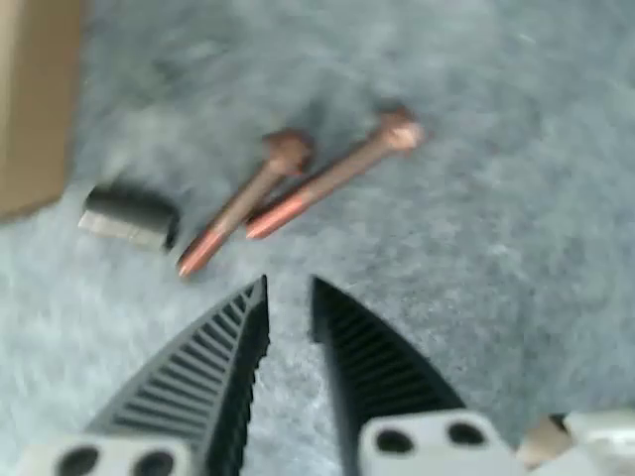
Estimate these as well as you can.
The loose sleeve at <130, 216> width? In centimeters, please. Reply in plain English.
The true width of the loose sleeve at <130, 216> is 2.1 cm.
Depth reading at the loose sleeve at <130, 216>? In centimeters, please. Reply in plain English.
From the viewpoint of this photo, the loose sleeve at <130, 216> is 16.6 cm away.
